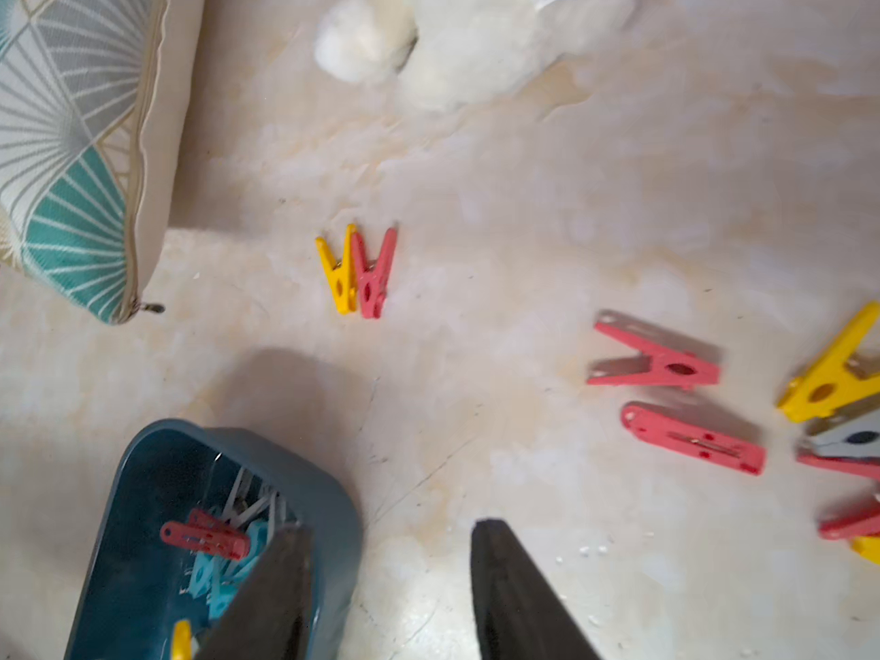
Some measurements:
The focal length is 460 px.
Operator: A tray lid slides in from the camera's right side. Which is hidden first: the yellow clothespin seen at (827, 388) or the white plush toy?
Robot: The yellow clothespin
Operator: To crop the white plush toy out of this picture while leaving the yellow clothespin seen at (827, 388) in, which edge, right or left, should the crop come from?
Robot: Left
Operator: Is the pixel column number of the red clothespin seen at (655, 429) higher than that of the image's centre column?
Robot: Yes
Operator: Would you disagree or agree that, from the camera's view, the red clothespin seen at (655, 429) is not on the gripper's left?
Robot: Agree
